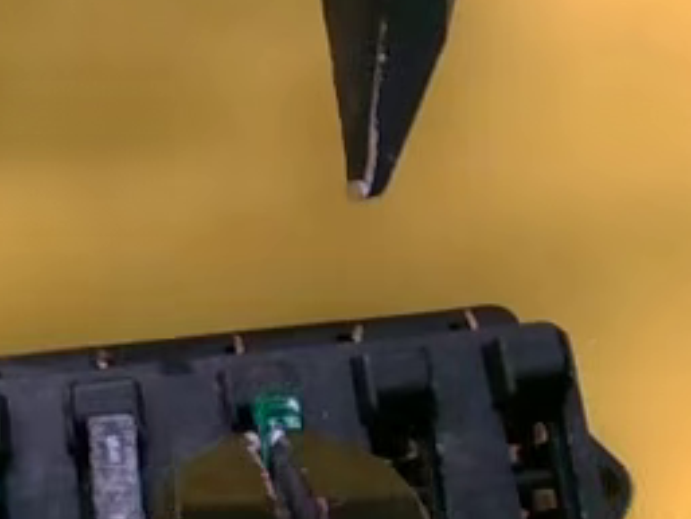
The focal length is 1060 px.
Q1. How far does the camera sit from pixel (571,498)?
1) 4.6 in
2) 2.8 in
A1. 1

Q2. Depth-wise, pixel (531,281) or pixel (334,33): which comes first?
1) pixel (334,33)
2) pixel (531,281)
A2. 1

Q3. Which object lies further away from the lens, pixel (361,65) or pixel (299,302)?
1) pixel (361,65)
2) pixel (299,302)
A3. 2

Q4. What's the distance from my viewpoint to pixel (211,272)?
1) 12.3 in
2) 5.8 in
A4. 2

